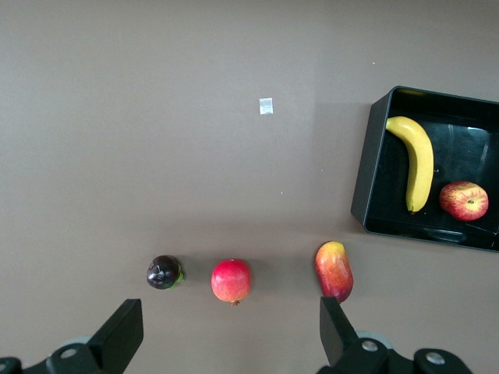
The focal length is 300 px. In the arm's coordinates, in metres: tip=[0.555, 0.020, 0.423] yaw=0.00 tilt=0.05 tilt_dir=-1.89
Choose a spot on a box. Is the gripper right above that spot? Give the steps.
Box: pixel (362, 187)
Spot straight below the gripper: (250, 193)
Error right in the picture ≈ 0.203 m
Error up in the picture ≈ 0.013 m
Picture right, in the arm's axes = (cos(yaw), sin(yaw)) = (cos(0.00), sin(0.00)) = (1.000, 0.000)
Picture up, in the arm's axes = (-sin(yaw), cos(yaw)) = (0.000, 1.000)
Move = error right * picture right + error up * picture up = 0.203 * (1.000, 0.000) + 0.013 * (0.000, 1.000) = (0.203, 0.013) m
New position = tip + move = (0.555, 0.020) + (0.203, 0.013) = (0.758, 0.033) m
Distance to move = sqrt(0.203^2 + 0.013^2) = 0.203 m
Lined up (within 0.02 m)? 0.203 >= 0.02, so no
